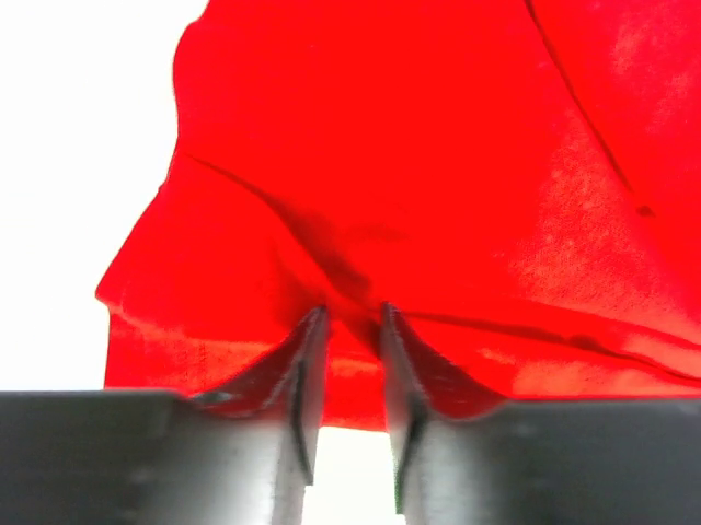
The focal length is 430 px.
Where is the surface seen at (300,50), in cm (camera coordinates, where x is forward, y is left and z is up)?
(12.7, 1.7, 6.4)

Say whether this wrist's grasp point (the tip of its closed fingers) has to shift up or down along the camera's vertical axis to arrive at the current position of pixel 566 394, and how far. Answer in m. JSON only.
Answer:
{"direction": "down", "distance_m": 0.036}

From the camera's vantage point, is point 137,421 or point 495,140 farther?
point 495,140

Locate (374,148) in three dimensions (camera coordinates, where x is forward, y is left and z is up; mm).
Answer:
(139, -6, 38)

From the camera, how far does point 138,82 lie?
5.05 inches

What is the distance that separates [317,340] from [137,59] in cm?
9.9

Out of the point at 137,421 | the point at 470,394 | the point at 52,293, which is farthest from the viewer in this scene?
the point at 52,293

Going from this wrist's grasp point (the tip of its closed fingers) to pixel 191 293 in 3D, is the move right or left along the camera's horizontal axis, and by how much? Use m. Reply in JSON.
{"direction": "left", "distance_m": 0.055}

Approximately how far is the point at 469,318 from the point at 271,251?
79 mm

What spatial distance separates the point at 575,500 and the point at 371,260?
123 millimetres

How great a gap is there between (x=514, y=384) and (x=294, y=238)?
0.107 meters

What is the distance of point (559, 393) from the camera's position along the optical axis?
0.179 metres

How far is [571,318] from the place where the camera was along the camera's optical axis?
16.7 centimetres

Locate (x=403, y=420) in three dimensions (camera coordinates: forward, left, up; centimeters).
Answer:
(8.6, -0.9, -3.1)

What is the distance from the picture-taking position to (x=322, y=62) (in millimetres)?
129

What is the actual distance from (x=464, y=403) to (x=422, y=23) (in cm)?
11.2

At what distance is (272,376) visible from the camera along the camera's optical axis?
0.282 ft

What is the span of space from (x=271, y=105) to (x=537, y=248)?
10.1 cm

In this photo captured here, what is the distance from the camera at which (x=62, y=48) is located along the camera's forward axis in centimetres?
12.3

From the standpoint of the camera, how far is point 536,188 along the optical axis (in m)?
0.143

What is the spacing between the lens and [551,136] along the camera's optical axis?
138 millimetres

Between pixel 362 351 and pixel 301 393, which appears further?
pixel 362 351

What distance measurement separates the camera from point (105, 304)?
0.487 ft

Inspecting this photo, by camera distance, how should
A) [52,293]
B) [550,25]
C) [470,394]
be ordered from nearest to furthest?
[470,394] → [550,25] → [52,293]

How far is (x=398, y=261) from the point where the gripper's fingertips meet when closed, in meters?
0.025

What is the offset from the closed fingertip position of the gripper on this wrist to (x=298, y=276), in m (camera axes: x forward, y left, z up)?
(0.001, 0.019, 0.014)
